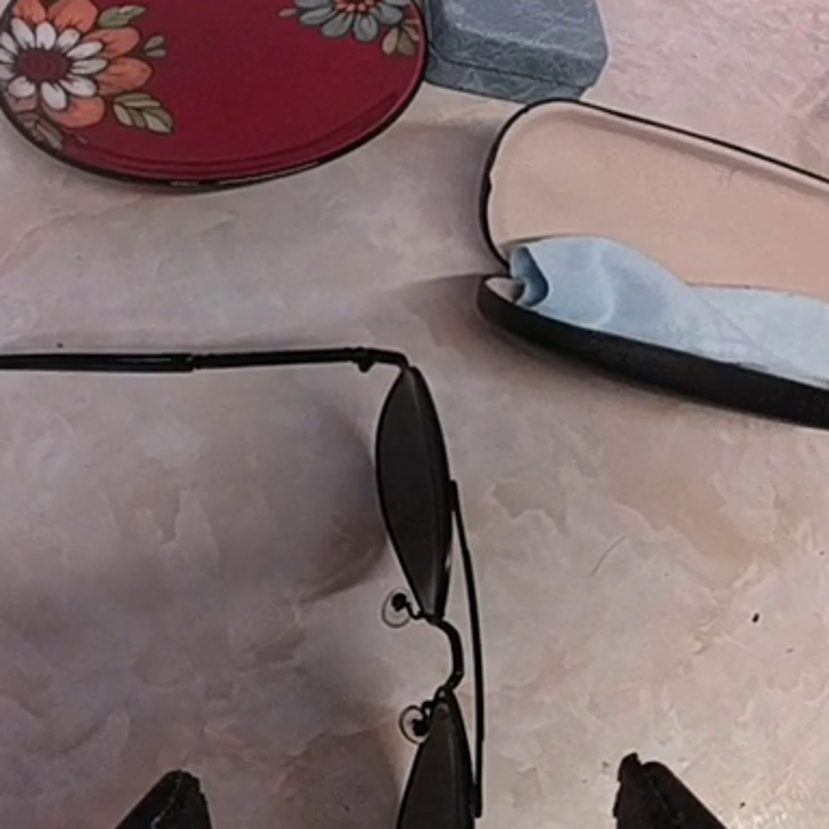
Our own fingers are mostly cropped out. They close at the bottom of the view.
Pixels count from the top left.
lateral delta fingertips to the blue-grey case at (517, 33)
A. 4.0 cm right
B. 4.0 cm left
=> A
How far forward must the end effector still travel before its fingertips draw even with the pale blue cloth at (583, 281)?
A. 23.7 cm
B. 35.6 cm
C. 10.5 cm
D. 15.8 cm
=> D
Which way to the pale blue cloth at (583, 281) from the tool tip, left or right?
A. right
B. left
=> A
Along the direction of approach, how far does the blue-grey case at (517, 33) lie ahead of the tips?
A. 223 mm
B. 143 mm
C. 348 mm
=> A
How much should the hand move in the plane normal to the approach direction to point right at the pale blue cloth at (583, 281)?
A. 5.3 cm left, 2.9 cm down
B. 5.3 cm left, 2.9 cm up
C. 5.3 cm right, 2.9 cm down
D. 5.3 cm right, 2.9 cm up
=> D
